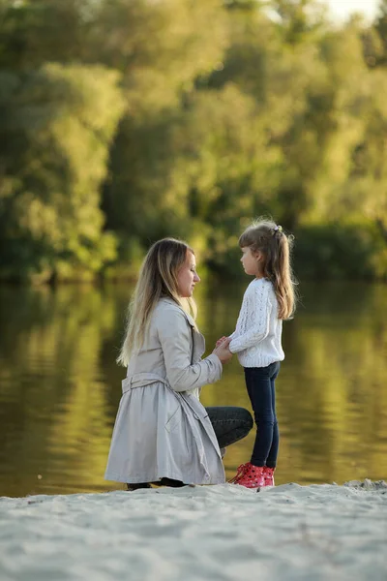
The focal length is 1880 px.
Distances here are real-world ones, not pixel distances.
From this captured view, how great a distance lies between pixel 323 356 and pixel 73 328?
5979mm

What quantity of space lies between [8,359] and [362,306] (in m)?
19.5

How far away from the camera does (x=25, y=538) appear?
18.3 feet

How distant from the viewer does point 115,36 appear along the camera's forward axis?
48.3 m

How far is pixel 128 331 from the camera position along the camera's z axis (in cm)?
782

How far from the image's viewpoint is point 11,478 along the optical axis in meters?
10.4

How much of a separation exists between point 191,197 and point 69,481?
46565 mm

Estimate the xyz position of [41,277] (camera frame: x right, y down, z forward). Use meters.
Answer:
(-3.97, -0.34, 48.89)

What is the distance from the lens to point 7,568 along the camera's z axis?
5100 millimetres

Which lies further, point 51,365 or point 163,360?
point 51,365

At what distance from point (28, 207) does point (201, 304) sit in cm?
919

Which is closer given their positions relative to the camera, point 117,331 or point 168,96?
point 117,331

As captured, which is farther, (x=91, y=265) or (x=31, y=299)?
(x=91, y=265)

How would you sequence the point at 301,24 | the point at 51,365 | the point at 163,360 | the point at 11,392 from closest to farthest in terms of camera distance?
1. the point at 163,360
2. the point at 11,392
3. the point at 51,365
4. the point at 301,24

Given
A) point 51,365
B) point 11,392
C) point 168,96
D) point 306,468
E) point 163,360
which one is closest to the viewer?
point 163,360

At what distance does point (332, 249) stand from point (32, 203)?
18839mm

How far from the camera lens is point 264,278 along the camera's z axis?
312 inches

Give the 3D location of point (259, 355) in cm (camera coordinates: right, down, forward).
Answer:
(28, 27, 786)

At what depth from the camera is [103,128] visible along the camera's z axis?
4569 centimetres

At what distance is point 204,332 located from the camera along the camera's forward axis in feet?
83.0

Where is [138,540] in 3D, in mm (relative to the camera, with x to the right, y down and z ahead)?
(-162, 739, 5545)

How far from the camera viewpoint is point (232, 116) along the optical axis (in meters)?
51.5

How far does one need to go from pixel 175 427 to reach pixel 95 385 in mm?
9499
